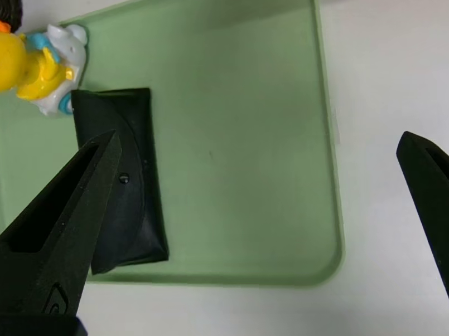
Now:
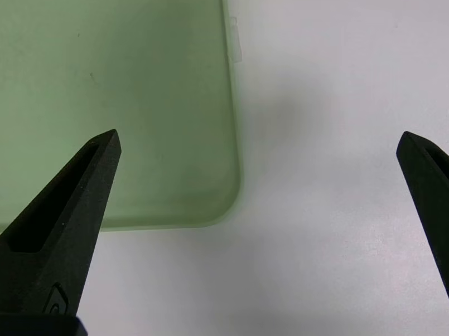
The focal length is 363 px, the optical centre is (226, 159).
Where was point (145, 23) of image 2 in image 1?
[257, 114]
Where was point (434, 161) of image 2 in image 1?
on the gripper
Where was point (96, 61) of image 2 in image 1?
[215, 144]
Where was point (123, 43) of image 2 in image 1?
[238, 130]
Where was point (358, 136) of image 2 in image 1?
out of view
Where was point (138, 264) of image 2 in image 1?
[249, 316]
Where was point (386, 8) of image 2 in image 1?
out of view
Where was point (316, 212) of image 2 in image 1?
[414, 282]
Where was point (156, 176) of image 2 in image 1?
[267, 242]
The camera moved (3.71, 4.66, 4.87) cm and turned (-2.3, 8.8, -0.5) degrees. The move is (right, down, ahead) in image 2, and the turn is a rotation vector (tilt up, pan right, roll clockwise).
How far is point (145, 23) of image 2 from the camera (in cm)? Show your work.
Match in image 1: (257, 114)
Lens distortion: small
Corrected for the turn = (257, 114) rotated by (2.3, -8.8, 0.5) degrees = (202, 99)
Parallax in y = 99 − 23 = 76 px
Pixels from centre = 99 − 159 = -60 px
Depth = (focal length × move down − pixels from centre × move ahead) / parallax = (363 × 4.66 − (-60) × 4.87) / 76 = (1691.58 − (-292.2)) / 76 = 1983.78 / 76 = 26.1 cm
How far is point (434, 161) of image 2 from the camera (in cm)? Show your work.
Match in image 1: it moves with the camera, so can't triangulate
Depth by eye ≈ 9.4 cm
